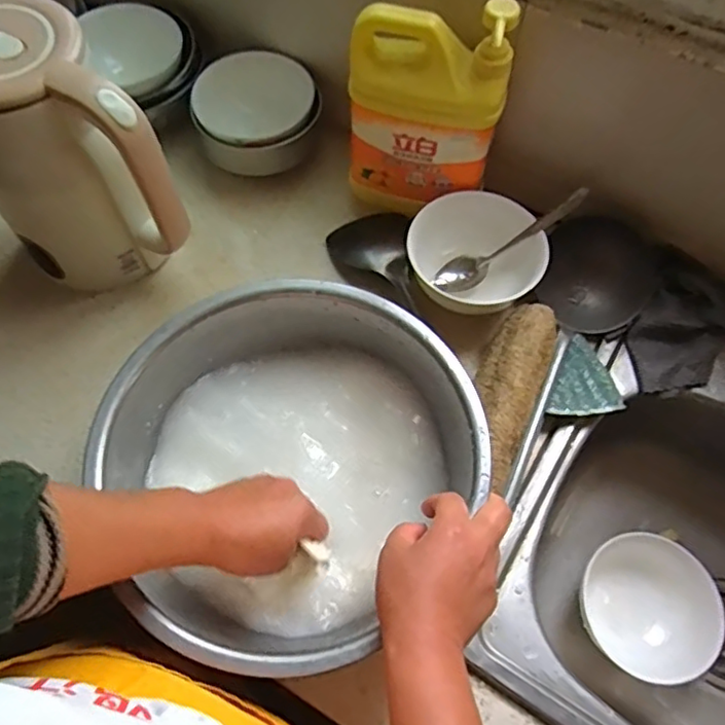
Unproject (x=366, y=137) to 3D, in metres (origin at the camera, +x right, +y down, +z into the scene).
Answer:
(0.004, -0.225, 0.622)

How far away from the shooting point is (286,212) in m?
0.721

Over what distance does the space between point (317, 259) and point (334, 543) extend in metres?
0.315

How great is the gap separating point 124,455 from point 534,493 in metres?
0.358

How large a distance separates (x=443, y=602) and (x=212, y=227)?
1.588 ft

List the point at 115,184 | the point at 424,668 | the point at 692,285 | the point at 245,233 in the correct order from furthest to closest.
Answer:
the point at 245,233 → the point at 692,285 → the point at 115,184 → the point at 424,668

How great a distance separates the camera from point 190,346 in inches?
21.11

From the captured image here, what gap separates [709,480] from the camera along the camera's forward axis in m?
0.678

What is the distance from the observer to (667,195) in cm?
68.2

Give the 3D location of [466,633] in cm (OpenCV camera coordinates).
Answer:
(6.8, 17.8, 41.1)

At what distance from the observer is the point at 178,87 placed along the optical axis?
70.4cm

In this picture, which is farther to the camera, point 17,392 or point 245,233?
point 245,233

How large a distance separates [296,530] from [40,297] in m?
0.404

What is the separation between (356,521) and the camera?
1.777ft

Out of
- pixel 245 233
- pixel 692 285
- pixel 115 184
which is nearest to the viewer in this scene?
pixel 115 184

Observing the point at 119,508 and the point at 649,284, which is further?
the point at 649,284

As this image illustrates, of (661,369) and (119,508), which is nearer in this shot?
(119,508)

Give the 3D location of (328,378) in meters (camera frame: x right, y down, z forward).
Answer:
(-0.032, 0.015, 0.583)

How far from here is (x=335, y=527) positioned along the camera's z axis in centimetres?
54.3

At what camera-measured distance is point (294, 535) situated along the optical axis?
46.0cm

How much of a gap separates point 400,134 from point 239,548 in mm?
407

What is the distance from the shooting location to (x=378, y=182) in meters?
0.668

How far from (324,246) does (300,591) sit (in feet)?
1.221
